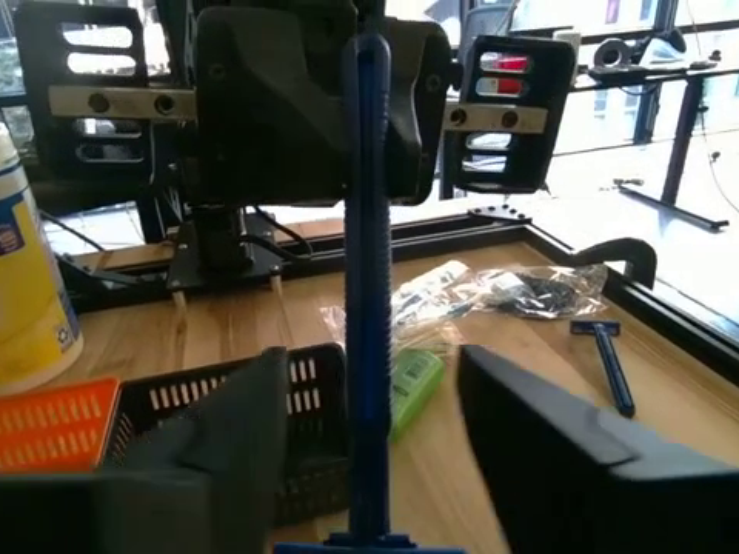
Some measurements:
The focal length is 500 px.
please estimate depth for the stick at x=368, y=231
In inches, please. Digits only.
3.9
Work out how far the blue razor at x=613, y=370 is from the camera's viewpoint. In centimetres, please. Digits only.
38.3
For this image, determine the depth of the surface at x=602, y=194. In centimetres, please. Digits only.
331.2
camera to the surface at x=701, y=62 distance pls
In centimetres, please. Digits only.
253.3
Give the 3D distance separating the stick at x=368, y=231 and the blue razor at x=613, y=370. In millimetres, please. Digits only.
345
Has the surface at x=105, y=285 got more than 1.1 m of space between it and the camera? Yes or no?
no
